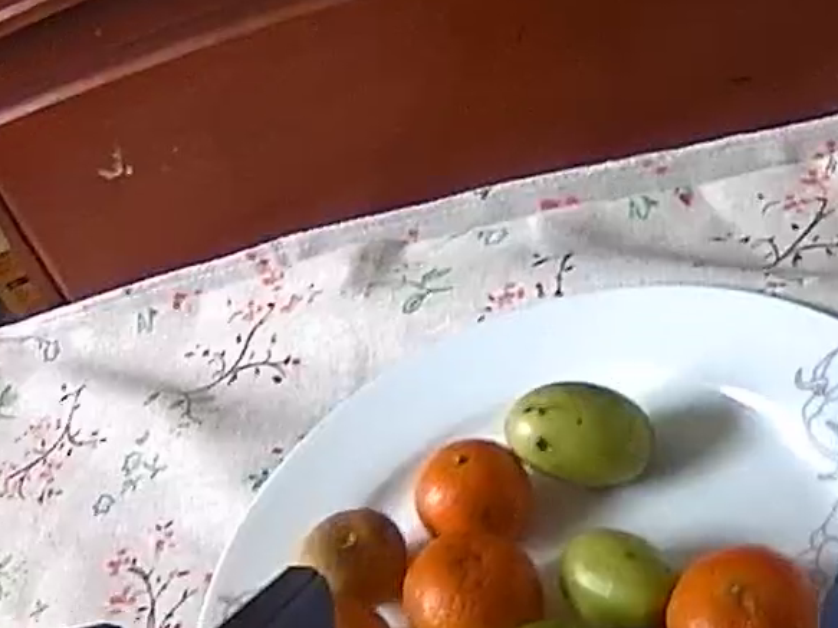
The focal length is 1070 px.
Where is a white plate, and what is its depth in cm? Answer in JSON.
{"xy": [807, 437], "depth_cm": 27.2}
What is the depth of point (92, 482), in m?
0.353
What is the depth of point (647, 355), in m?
0.306
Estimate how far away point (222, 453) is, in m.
0.334
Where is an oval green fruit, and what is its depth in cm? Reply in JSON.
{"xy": [615, 579], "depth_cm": 23.5}
